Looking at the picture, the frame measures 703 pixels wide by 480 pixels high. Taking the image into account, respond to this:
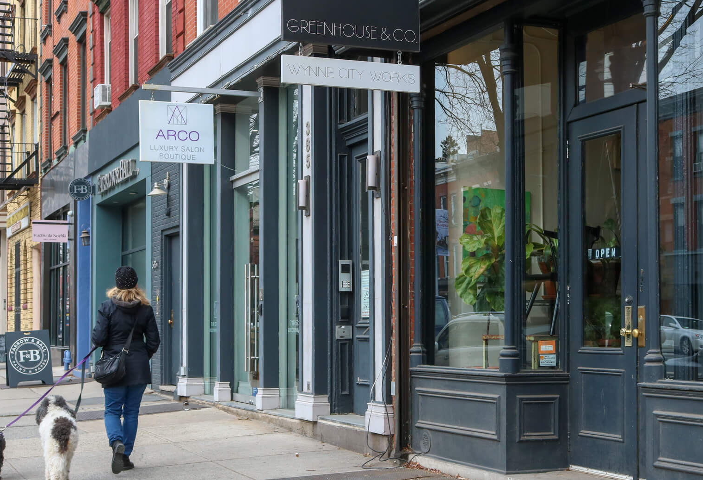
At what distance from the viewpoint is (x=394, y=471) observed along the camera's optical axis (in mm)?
7807

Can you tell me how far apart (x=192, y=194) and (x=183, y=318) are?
1807 millimetres

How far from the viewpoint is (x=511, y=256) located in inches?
293

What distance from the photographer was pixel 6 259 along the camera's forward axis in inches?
1272

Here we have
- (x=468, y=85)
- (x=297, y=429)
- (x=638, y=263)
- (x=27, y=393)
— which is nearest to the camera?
(x=638, y=263)

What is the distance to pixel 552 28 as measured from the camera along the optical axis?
7577mm

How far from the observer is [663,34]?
6270mm

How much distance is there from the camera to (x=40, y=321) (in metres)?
25.9

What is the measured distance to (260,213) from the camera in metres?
11.4

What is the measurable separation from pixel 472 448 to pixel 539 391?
2.37ft

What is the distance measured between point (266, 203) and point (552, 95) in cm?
465

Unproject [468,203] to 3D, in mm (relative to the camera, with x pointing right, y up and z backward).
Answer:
(1018, 318, -8178)

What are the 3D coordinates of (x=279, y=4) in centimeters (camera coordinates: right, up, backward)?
(-80, 259, -1036)

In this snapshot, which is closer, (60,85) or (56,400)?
(56,400)

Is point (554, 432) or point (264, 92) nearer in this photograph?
point (554, 432)

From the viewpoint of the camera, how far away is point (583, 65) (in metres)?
7.39

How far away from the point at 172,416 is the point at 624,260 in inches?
276

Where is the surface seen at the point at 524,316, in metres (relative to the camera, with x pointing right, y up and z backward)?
(1.38, -0.61, -7.47)

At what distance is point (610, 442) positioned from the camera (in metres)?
6.88

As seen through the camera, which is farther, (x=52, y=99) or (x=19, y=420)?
(x=52, y=99)

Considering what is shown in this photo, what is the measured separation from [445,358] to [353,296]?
2.05m

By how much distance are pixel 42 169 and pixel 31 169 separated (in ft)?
6.26

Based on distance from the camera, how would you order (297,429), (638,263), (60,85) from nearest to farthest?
(638,263) → (297,429) → (60,85)
